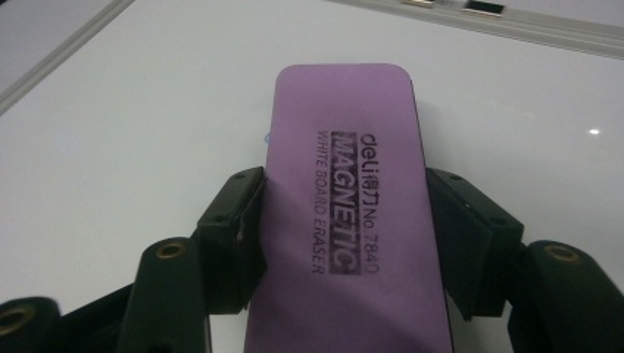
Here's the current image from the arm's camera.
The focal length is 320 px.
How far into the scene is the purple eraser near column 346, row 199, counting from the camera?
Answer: Roughly 0.083 metres.
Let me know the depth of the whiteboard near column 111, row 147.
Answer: About 0.173 metres from the camera.
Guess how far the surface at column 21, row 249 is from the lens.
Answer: Approximately 0.153 metres.
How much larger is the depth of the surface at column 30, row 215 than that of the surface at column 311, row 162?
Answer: It's 0.073 metres farther away.
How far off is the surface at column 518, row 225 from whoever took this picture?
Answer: Its depth is about 0.062 metres.
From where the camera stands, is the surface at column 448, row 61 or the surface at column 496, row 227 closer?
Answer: the surface at column 496, row 227
